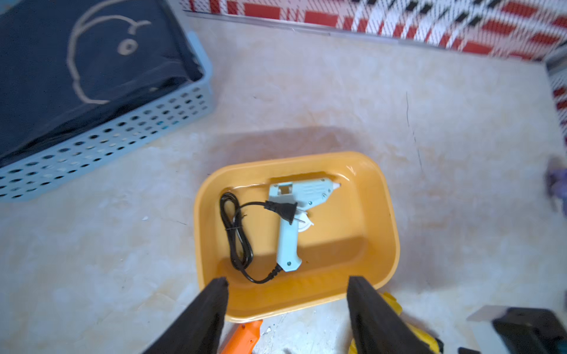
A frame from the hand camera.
Operator: Relative to the gripper, how far over to the left or right is the pale-blue glue gun @ column 302, row 193?
Robot: right 2.4 centimeters
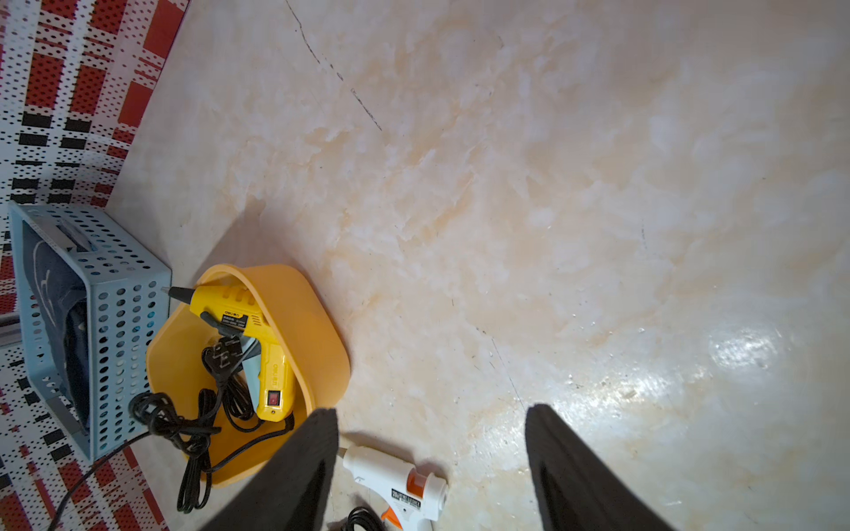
Operator: Relative to the gripper, how far over to the left or right is the yellow glue gun @ column 243, row 322?
Robot: left 16.5 centimeters
